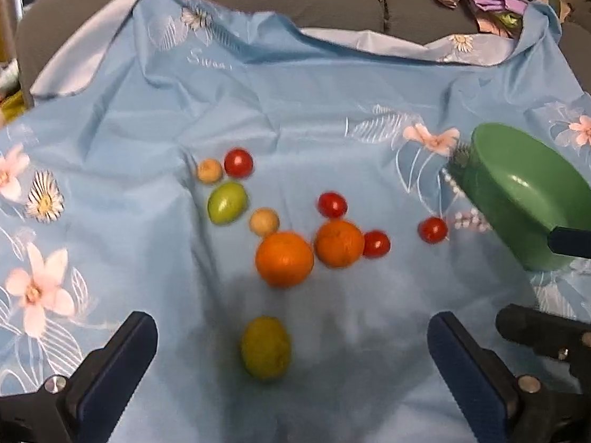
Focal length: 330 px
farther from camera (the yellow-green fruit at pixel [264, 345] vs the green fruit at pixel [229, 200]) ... The green fruit.
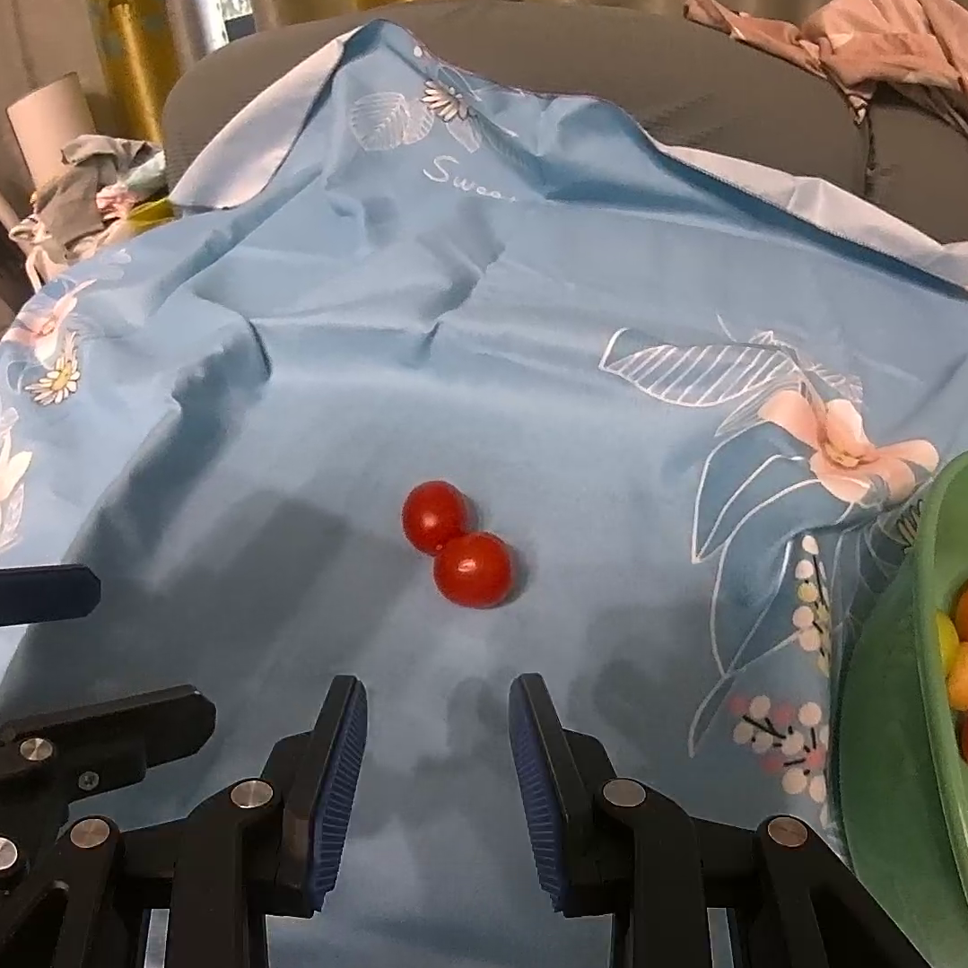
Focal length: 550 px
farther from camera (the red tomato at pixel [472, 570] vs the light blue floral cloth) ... The light blue floral cloth.
